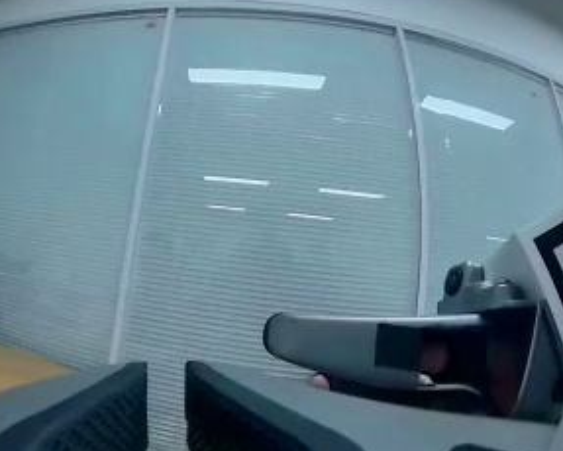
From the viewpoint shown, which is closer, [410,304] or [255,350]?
[255,350]

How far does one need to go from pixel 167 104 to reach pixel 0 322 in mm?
1396

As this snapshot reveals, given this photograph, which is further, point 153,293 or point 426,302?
point 426,302

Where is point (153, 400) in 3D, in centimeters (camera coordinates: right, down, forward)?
(-49.9, 77.6, 108.9)

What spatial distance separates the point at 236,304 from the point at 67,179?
99.8 centimetres

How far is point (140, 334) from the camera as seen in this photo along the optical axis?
112.1 cm

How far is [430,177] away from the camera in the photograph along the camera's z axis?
155.9 cm

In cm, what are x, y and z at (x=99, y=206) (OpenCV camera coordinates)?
(-81.3, -8.4, 115.8)

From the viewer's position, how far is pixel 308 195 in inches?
54.24

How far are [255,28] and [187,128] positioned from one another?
2.386 ft

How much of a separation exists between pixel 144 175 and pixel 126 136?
0.233 metres

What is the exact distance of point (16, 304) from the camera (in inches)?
39.37

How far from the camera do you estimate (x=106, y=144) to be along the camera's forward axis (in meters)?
1.207

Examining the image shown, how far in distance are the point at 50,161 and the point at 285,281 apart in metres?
1.280

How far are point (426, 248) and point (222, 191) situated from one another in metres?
1.023

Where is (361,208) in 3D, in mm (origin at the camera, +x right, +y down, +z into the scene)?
(372, -75, 1428)

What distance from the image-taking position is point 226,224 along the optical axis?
4.177 feet

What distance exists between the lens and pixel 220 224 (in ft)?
4.159

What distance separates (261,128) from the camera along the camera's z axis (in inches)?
54.18

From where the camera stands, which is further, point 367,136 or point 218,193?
point 367,136

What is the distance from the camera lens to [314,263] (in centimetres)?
133.7
